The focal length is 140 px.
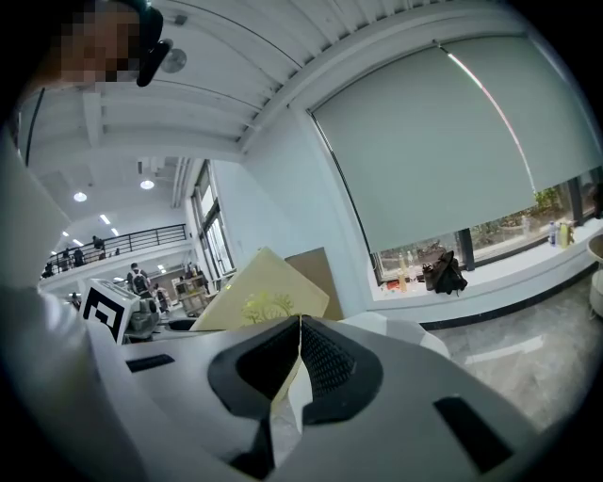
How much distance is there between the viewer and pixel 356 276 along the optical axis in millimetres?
1250

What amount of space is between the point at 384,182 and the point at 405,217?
368mm

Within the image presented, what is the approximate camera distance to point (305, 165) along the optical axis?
1.36m

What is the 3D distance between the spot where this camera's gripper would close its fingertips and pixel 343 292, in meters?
1.40

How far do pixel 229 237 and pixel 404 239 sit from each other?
2835 millimetres

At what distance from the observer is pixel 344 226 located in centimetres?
121.8

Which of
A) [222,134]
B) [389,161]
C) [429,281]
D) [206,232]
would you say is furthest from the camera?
[206,232]

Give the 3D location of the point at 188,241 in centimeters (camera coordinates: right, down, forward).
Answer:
(-488.3, -19.2, 523.0)

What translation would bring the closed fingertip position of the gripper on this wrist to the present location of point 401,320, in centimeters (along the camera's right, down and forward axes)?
(63.7, 41.6, 61.4)

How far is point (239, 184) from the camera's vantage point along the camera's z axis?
6.960ft

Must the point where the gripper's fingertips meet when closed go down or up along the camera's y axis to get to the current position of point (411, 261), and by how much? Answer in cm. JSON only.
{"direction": "down", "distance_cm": 9.9}

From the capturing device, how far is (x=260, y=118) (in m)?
1.44

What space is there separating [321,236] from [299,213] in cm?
37.0

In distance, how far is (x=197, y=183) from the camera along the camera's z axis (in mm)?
4519

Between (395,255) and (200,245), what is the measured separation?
605.1 centimetres

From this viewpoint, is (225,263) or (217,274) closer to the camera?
(225,263)

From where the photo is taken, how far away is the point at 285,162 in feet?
4.91

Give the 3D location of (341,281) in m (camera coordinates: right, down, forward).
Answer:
(0.401, 0.352, 1.365)

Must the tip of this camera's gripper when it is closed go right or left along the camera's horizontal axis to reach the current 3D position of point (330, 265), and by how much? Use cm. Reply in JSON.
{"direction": "right", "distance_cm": 30.0}

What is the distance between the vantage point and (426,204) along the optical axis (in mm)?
932

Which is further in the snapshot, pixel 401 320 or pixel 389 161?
pixel 389 161

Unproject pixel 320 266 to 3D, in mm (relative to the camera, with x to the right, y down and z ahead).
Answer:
(203, 221, 1466)

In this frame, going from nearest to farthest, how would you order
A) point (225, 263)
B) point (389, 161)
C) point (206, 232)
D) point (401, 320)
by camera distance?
point (401, 320), point (389, 161), point (225, 263), point (206, 232)

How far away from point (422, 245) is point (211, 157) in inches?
107.70

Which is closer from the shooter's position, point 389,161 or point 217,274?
point 389,161

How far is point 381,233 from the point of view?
4.023 feet

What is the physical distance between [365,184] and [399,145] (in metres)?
0.47
